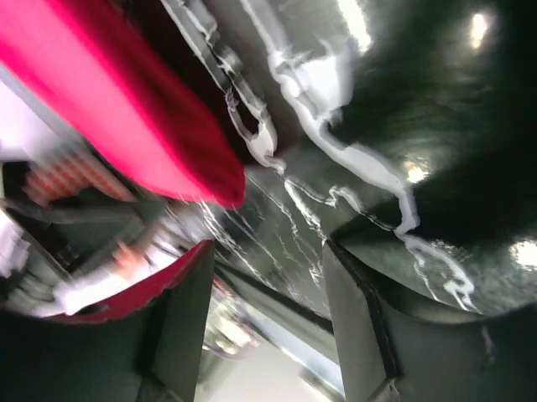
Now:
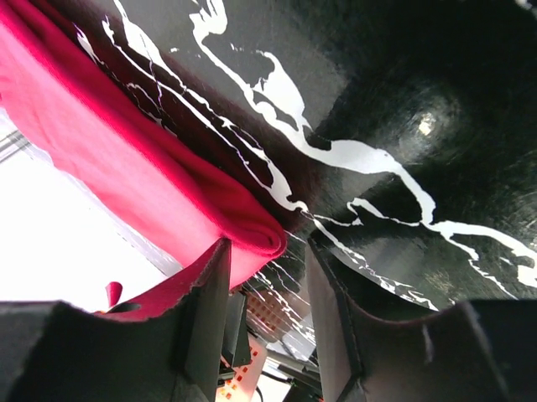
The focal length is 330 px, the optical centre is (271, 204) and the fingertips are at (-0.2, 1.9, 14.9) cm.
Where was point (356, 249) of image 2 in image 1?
[315, 218]
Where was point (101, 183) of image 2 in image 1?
out of view
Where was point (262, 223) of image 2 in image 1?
[229, 169]
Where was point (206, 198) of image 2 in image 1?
[173, 132]
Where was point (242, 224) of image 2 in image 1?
[211, 175]
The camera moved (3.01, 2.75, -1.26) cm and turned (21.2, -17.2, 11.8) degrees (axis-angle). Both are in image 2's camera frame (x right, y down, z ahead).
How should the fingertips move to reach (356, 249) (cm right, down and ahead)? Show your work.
In image 1: (315, 218)
Lens distortion: small
With the camera's turn undone = (315, 218) rotated by (-21.2, 17.2, -11.8) degrees = (450, 333)
Shift in x = 450 - 356 = 94 px
Pixels from centre = 450 - 271 = 179 px
Depth = (focal length × move right - pixels from centre × move ahead) / shift = (330 × 3.01 - 179 × (-1.26)) / 94 = (993.3 - (-225.54)) / 94 = 1218.84 / 94 = 13.0 cm
Right of the camera = (x - centre x) × depth / focal length = (356 - 271) × 13.0 / 330 = 3.3 cm
Down from the camera = (y - centre y) × depth / focal length = (249 - 204) × 13.0 / 330 = 1.8 cm
From the fingertips = (right, down, depth) - fingertips = (3.3, 1.8, 13.0) - (-0.2, 1.9, 14.9) = (3.5, -0.1, -1.9) cm
Between the fingers? maybe
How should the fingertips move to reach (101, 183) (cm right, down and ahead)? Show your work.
In image 1: out of view, so can't triangulate
Estimated depth ≈ 25.6 cm
Right of the camera = (x - centre x) × depth / focal length = (101 - 271) × 25.6 / 330 = -13.2 cm
Down from the camera = (y - centre y) × depth / focal length = (183 - 204) × 25.6 / 330 = -1.6 cm
From the fingertips = (right, down, depth) - fingertips = (-13.2, -1.6, 25.6) - (-0.2, 1.9, 14.9) = (-13.0, -3.5, 10.7) cm
Between the fingers? no
